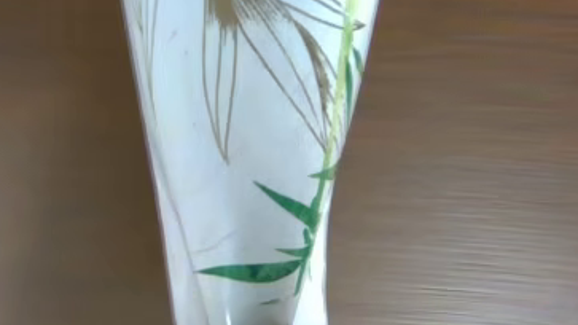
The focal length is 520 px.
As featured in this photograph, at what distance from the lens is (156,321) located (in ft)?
0.523

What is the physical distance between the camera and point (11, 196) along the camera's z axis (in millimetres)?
147

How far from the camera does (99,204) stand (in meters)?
0.149

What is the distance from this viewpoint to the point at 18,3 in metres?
0.134

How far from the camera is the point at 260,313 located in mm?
81

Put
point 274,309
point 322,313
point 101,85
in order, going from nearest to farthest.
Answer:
point 274,309 → point 101,85 → point 322,313

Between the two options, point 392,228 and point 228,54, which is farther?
point 392,228

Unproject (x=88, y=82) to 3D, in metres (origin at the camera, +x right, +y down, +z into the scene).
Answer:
(-0.056, -0.022, 0.140)

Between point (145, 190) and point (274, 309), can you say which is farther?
point (145, 190)

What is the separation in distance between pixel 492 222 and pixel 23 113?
0.140 meters

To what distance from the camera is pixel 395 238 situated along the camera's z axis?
0.517 feet

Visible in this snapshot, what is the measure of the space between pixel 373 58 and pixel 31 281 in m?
0.123

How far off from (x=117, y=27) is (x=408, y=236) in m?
0.103

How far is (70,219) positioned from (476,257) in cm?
12.3

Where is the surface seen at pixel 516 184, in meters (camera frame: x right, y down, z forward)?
(0.065, 0.006, 0.156)

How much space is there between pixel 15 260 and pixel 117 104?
6.0cm

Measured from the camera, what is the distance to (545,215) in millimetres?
159

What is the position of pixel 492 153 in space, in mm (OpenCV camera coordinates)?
(58, -2, 153)

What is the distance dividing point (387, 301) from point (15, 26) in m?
0.135

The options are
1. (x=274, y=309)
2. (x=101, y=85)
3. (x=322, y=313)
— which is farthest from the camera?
(x=322, y=313)

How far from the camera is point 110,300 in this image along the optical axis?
0.514ft

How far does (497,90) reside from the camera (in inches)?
5.87
